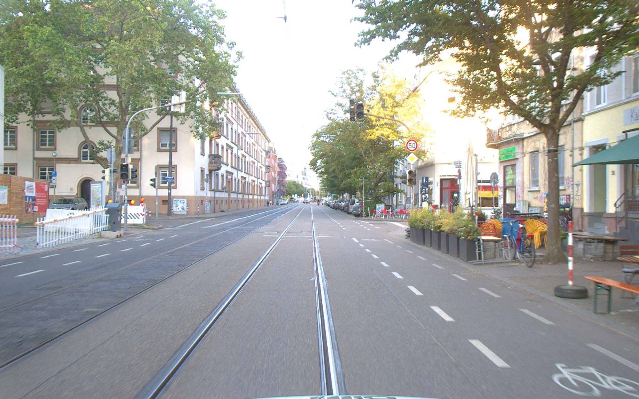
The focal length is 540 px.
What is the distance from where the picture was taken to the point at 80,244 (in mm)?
17210

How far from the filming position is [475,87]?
14.7m

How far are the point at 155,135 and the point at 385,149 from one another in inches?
813

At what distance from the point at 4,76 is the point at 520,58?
99.0 ft

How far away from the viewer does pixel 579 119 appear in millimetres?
21419

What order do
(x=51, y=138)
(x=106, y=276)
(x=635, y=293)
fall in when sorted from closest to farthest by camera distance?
(x=635, y=293) < (x=106, y=276) < (x=51, y=138)

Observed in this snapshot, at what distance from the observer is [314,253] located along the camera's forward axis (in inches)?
546

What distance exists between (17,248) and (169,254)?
5605mm

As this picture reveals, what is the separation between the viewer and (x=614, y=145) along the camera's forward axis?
26.5ft

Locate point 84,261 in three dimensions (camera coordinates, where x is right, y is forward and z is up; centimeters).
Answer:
(-529, 1216, -134)

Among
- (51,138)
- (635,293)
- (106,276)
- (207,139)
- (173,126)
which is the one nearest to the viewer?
(635,293)

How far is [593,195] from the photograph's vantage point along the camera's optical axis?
2067 cm

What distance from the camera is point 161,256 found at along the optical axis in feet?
43.1

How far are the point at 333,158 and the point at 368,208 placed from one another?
833 inches

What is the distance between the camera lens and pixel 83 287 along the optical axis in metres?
8.67

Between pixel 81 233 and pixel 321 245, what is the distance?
433 inches

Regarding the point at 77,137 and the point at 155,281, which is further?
the point at 77,137

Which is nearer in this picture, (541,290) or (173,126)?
(541,290)

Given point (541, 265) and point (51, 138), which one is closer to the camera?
point (541, 265)

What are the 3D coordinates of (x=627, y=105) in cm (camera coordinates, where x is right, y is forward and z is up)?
(1057, 1835, 308)

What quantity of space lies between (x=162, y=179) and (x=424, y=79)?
25.7 m

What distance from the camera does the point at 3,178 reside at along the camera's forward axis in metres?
26.5

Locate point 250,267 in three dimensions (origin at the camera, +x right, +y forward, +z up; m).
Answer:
(-1.43, 11.21, -1.34)
